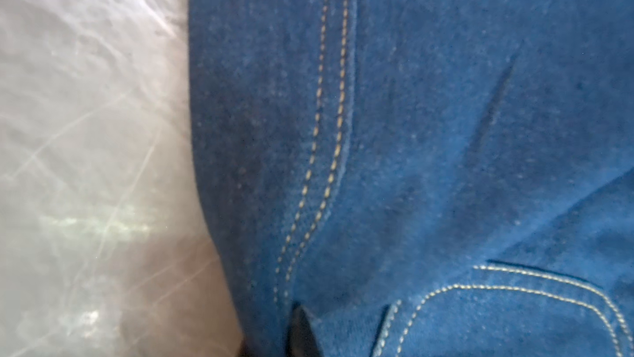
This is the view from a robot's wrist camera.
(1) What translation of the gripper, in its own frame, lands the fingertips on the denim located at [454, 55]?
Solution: 54 mm to the right, 72 mm up and 31 mm forward
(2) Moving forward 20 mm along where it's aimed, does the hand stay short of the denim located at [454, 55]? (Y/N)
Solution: Y
